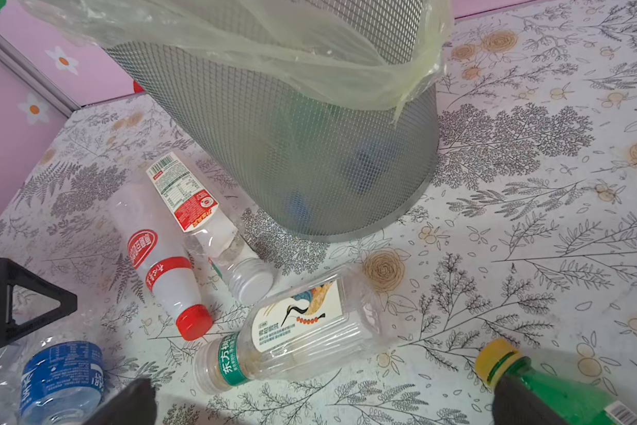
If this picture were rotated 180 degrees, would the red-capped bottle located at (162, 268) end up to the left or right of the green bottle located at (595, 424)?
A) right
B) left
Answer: A
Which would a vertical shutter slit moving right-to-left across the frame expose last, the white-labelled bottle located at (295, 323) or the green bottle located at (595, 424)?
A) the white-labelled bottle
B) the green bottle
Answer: A
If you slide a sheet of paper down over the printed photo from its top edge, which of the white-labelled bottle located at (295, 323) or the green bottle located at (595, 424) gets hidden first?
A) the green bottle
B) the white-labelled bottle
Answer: B
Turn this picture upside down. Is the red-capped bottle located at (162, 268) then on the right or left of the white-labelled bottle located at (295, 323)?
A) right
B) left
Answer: A
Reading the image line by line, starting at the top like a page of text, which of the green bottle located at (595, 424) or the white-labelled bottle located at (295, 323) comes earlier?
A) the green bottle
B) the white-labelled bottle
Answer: B
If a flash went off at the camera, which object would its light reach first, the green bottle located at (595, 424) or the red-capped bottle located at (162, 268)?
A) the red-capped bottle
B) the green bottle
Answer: B
